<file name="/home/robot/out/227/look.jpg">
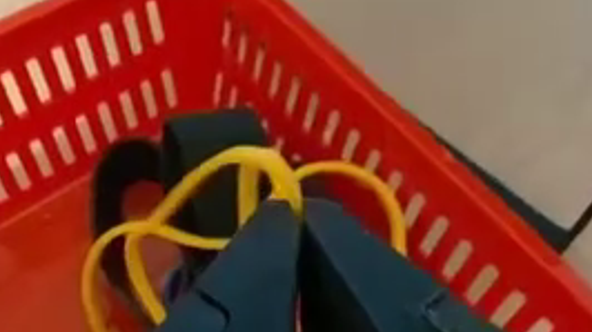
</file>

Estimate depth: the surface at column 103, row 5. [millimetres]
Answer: 178
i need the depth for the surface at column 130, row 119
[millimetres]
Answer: 211
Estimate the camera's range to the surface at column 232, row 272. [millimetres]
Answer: 80
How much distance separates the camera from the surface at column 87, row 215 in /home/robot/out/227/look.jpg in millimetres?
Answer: 199
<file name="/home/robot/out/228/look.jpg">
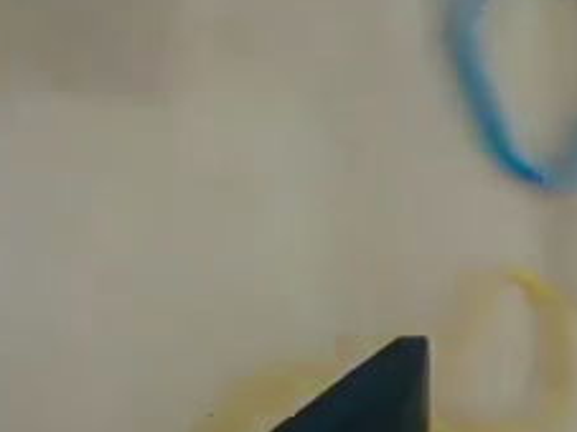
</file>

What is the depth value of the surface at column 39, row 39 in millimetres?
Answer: 197
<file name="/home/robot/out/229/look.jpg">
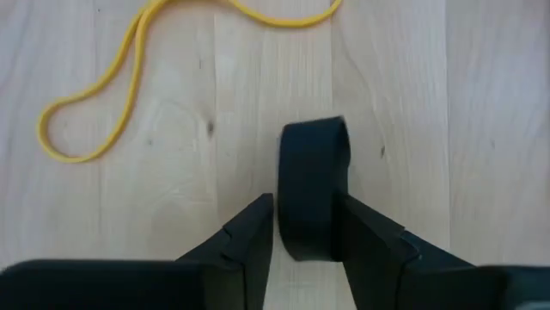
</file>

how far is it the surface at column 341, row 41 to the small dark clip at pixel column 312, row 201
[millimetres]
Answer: 64
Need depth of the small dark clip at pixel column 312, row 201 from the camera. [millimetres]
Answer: 94
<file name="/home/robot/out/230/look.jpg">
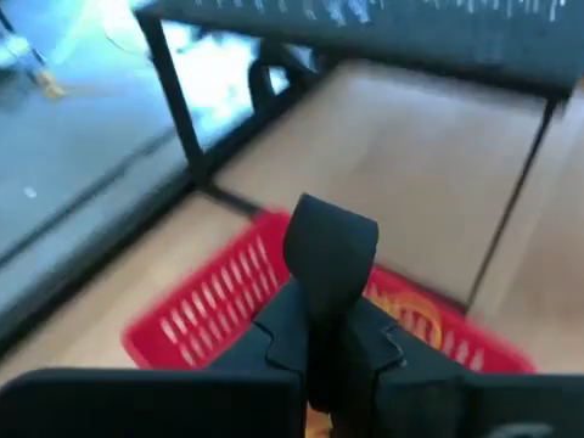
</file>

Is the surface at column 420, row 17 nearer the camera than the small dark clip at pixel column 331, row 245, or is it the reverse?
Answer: small dark clip at pixel column 331, row 245
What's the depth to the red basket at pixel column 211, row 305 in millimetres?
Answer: 222
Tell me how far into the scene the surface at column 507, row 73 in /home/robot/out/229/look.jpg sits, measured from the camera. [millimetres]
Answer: 111
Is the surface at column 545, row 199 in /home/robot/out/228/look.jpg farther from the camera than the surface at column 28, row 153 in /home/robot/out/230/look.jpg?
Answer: No.
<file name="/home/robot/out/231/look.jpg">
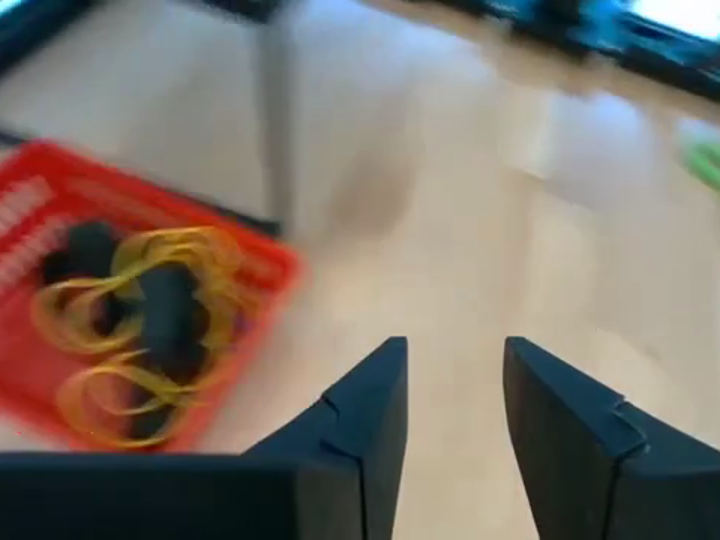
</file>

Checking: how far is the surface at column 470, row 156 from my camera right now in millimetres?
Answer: 364
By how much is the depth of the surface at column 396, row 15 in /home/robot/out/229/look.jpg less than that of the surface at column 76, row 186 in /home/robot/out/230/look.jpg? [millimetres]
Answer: 1577
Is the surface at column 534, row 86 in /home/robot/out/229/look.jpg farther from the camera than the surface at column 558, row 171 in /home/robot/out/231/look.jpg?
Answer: No.
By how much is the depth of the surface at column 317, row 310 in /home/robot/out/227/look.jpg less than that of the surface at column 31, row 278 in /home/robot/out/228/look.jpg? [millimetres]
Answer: 97
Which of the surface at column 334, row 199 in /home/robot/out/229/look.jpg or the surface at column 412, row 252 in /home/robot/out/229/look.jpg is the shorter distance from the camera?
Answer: surface at column 412, row 252 in /home/robot/out/229/look.jpg
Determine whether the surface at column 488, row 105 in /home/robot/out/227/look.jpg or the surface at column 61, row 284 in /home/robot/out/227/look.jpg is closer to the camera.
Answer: surface at column 61, row 284 in /home/robot/out/227/look.jpg
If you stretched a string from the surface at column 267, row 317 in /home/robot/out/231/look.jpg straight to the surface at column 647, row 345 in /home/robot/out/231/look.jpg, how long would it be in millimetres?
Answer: 238
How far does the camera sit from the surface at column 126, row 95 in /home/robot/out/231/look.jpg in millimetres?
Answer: 358
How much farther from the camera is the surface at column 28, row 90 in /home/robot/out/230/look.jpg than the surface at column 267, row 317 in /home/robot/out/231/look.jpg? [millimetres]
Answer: 2169
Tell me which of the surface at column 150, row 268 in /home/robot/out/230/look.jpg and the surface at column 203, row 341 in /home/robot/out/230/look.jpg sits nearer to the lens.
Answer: surface at column 203, row 341 in /home/robot/out/230/look.jpg
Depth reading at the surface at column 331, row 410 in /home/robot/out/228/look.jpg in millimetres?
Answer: 82
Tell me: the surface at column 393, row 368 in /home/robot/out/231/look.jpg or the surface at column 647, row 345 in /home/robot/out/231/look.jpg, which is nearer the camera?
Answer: surface at column 393, row 368 in /home/robot/out/231/look.jpg
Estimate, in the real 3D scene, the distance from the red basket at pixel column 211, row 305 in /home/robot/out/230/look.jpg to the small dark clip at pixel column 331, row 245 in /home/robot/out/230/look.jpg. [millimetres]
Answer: 152
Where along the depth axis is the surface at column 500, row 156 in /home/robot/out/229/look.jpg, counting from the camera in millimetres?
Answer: 112
